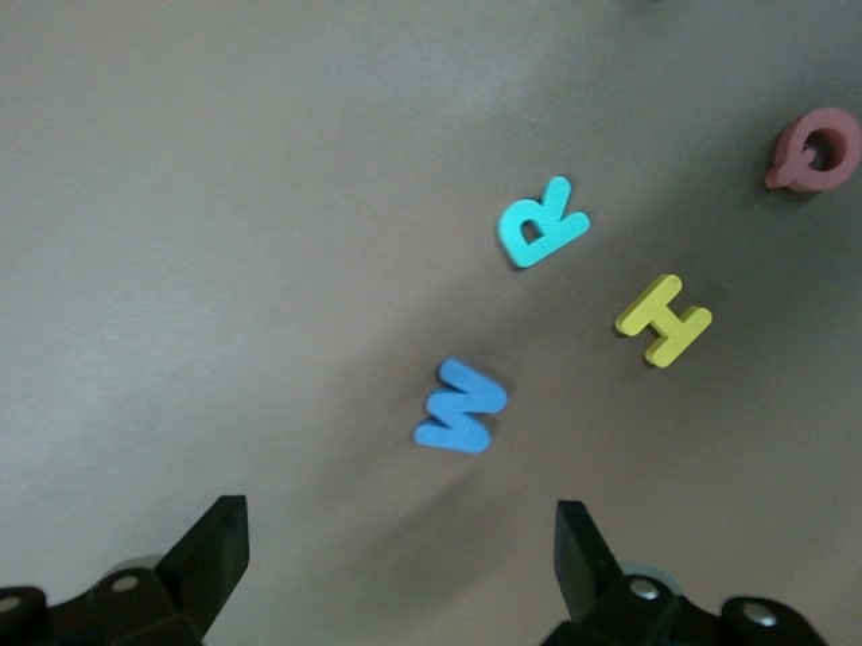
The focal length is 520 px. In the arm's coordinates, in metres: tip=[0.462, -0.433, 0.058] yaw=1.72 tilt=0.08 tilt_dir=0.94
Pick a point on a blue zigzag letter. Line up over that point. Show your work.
Blue zigzag letter: at (453, 429)
Spot straight below the gripper: (403, 449)
Gap right in the image ≈ 0.022 m
Gap up in the image ≈ 0.011 m
Image right, in the arm's axes = (cos(yaw), sin(yaw)) = (cos(1.72), sin(1.72)) = (-0.149, 0.989)
Image up, in the arm's axes = (-sin(yaw), cos(yaw)) = (-0.989, -0.149)
Move = gap right × image right + gap up × image up = 0.022 × (-0.149, 0.989) + 0.011 × (-0.989, -0.149) = (-0.014, 0.020) m
New position = tip + move = (0.462, -0.433) + (-0.014, 0.020) = (0.448, -0.413) m
Distance to move = √((-0.014)² + 0.020²) = 0.024 m
Already lined up (within 0.02 m)? 0.024 ≥ 0.02, so no
